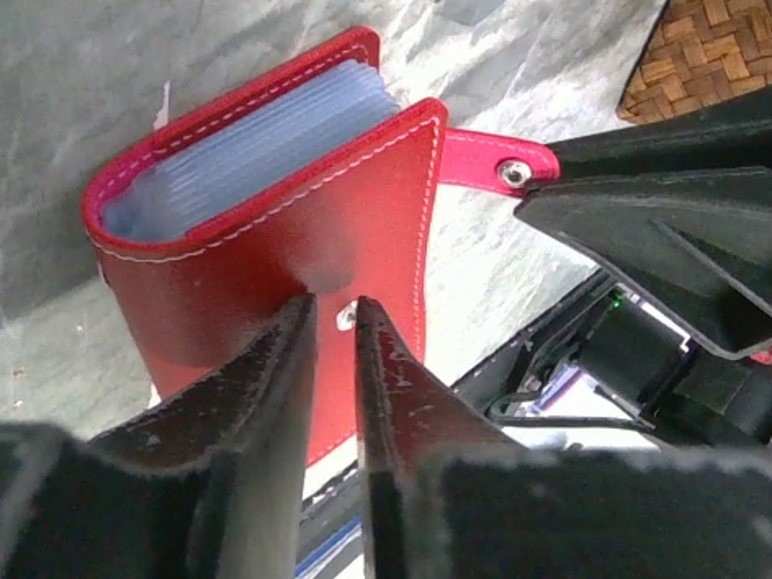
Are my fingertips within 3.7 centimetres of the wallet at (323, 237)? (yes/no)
Yes.
